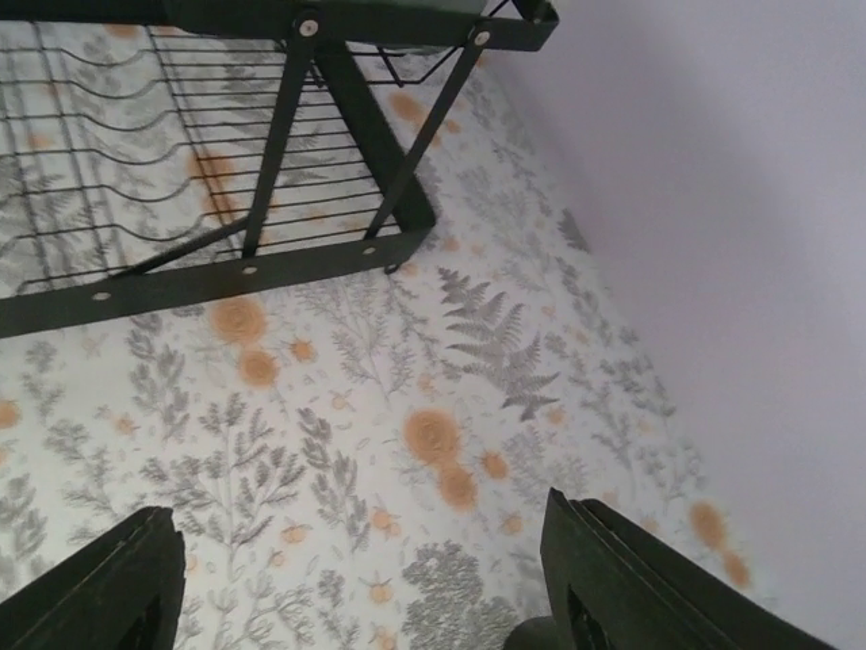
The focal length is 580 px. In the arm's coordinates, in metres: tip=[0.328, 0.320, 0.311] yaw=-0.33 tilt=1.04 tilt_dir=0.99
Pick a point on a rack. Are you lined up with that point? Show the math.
Rack: pixel (60, 172)
Where the gripper would land if lowered straight down: (182, 640)
Error right in the picture ≈ -0.144 m
Error up in the picture ≈ 0.313 m
Picture right, in the arm's axes = (cos(yaw), sin(yaw)) = (cos(-0.33), sin(-0.33)) = (0.946, -0.324)
Picture up, in the arm's axes = (-sin(yaw), cos(yaw)) = (0.324, 0.946)
Move = error right × picture right + error up × picture up = -0.144 × (0.946, -0.324) + 0.313 × (0.324, 0.946) = (-0.035, 0.343) m
Target = tip + move = (0.328, 0.320) + (-0.035, 0.343) = (0.293, 0.663) m
Distance to move = √((-0.035)² + 0.343²) = 0.345 m
Lined up (within 0.02 m)? 0.345 ≥ 0.02, so no
